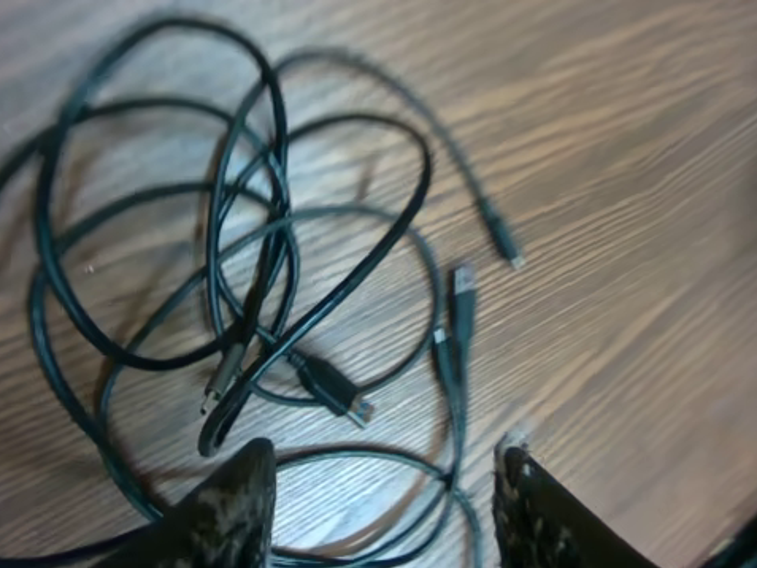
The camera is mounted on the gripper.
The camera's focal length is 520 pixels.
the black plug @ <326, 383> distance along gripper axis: 13 centimetres
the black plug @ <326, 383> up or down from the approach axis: down
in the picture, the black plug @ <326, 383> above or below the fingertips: above
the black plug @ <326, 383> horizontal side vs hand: left
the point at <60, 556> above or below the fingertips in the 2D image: below
